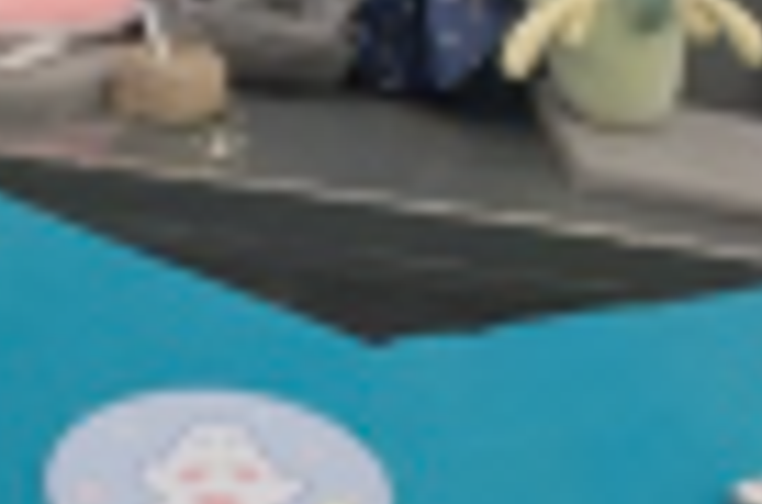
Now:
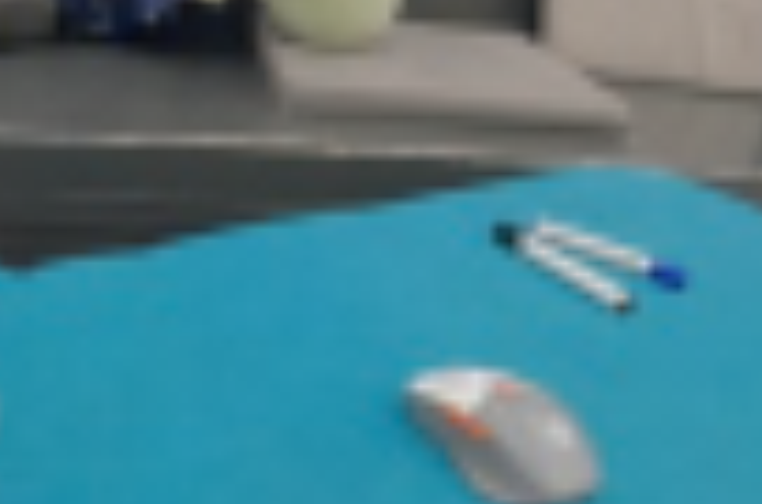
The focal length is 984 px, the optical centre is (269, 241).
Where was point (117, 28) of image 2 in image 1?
[408, 84]
